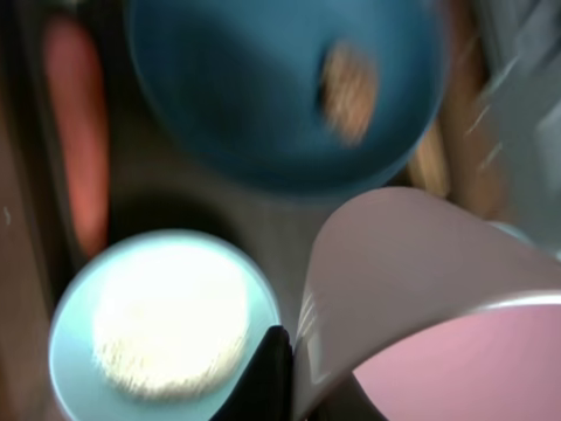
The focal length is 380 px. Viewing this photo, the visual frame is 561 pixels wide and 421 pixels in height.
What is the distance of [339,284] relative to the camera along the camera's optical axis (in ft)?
0.26

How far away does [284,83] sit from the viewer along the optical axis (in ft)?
0.92

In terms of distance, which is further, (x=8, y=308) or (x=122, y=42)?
(x=122, y=42)

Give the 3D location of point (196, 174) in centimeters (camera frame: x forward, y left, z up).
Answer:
(26.4, 5.7, 2.4)

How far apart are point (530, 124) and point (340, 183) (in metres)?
0.17

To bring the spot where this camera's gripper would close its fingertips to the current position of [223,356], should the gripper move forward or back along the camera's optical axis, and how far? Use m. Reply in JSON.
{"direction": "forward", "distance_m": 0.153}

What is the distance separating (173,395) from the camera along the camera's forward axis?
9.69 inches

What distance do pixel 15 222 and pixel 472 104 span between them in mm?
359

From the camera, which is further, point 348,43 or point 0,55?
point 348,43

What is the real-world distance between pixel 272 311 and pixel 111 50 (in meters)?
0.20

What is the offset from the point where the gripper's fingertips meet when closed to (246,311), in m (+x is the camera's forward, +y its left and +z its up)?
(0.149, 0.025, -0.031)

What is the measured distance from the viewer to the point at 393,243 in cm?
8.4

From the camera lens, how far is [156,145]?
0.26 metres

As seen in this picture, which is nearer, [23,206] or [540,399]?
[540,399]

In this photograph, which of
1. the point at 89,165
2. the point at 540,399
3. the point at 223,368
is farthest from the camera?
the point at 223,368

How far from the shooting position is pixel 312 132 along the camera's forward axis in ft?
0.93

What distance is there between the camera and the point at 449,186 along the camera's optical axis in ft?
1.04

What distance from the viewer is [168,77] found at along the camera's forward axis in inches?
9.34

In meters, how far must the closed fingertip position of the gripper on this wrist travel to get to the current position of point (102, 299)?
0.16

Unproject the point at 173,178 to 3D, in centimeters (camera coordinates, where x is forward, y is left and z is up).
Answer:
(26.0, 7.2, 2.2)

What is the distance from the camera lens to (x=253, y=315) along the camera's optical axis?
0.795 feet

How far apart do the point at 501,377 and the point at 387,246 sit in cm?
5.2

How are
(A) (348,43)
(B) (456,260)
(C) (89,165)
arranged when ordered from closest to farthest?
(B) (456,260)
(C) (89,165)
(A) (348,43)

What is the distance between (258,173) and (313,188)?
38 millimetres

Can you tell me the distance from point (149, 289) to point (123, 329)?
31mm

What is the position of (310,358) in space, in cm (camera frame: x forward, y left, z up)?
(6.5, -0.5, -2.5)

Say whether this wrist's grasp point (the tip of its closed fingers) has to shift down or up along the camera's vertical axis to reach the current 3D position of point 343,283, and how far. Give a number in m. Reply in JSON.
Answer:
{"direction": "up", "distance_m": 0.019}
